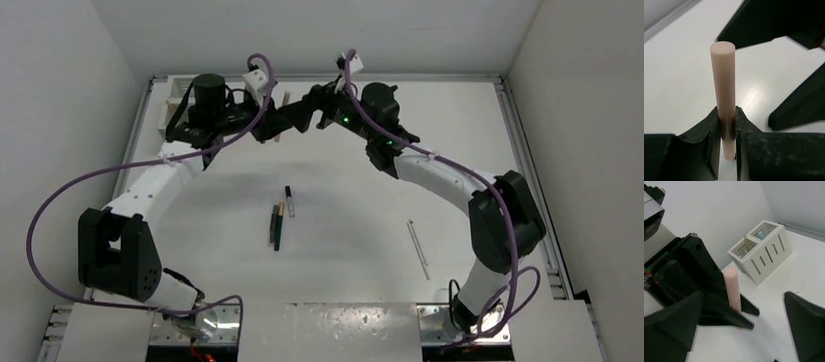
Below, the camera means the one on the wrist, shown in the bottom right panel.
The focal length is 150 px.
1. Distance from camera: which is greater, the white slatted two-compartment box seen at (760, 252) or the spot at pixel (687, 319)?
white slatted two-compartment box seen at (760, 252)
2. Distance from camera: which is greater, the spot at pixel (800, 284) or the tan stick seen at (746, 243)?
tan stick seen at (746, 243)
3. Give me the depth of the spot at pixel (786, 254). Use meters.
0.541
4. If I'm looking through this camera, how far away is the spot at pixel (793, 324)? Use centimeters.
11.8
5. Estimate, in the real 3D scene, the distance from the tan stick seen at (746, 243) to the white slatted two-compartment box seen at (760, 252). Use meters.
0.081
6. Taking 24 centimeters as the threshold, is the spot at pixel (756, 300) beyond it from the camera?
yes
